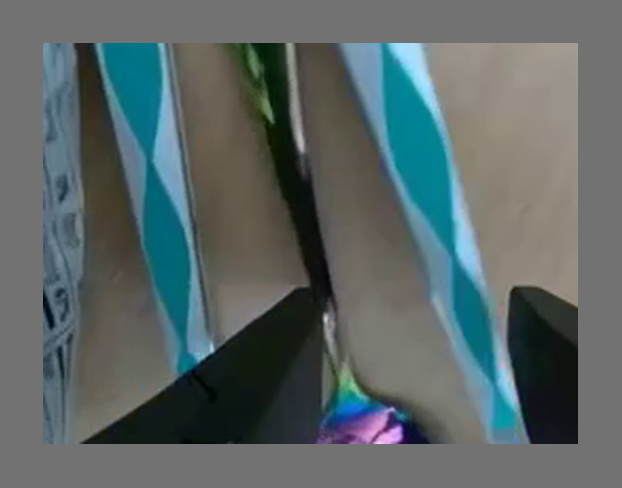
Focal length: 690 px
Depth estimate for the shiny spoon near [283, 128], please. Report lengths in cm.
approximately 11.0 cm
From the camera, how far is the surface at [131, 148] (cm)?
approximately 10.2 cm
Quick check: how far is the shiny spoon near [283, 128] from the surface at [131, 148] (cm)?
approximately 2.4 cm
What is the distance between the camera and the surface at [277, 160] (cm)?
approximately 11.1 cm
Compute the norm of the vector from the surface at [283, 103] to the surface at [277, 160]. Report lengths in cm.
approximately 0.9 cm
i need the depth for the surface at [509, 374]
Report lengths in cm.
approximately 11.8 cm
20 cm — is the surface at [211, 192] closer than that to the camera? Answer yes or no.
yes
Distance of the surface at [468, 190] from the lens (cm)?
approximately 11.6 cm
